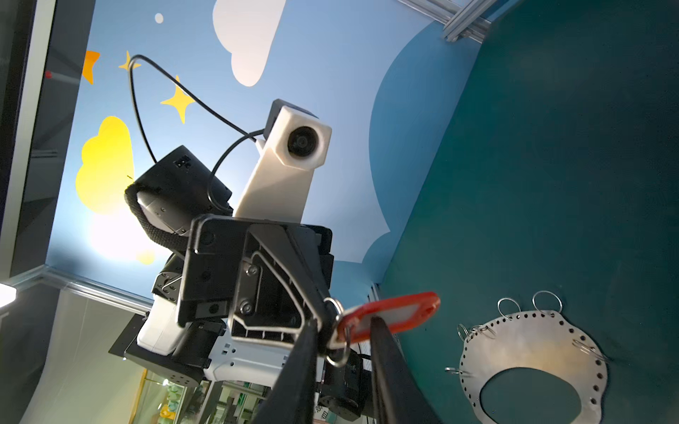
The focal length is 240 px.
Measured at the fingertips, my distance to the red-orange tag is 0.03 m.
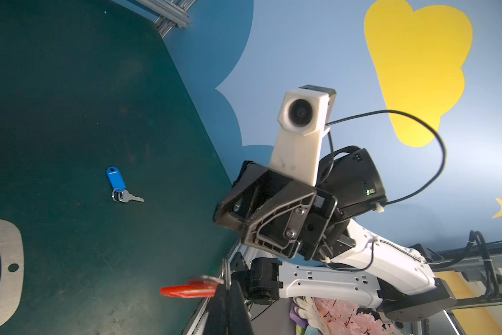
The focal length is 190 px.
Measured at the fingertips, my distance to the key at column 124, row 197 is 0.33 m.
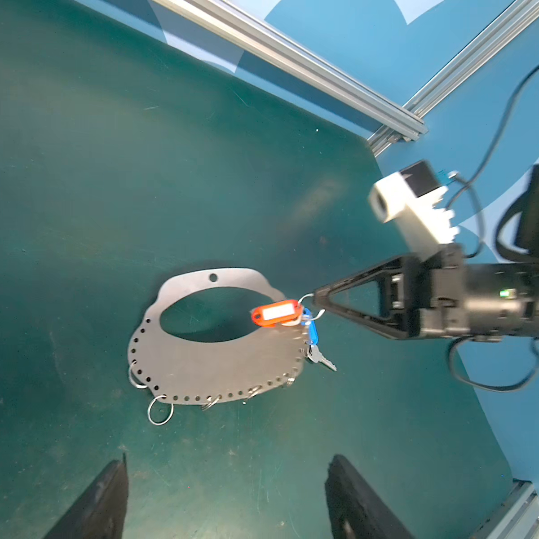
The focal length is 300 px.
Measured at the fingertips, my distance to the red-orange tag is 0.22 m.
